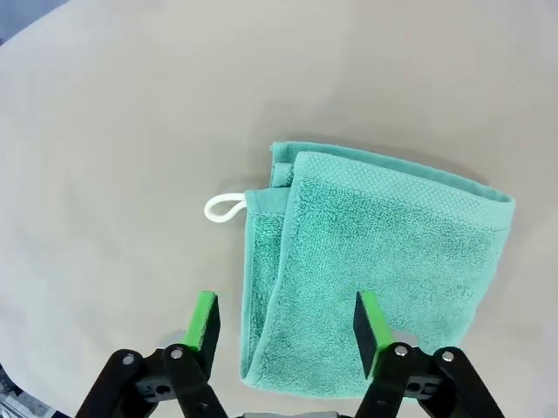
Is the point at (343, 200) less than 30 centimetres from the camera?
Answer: yes
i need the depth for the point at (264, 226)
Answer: 20.2 centimetres
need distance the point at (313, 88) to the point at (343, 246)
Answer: 10.3 centimetres
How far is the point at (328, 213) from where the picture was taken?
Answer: 18.8 centimetres
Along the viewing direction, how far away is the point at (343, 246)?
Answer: 19.3 centimetres
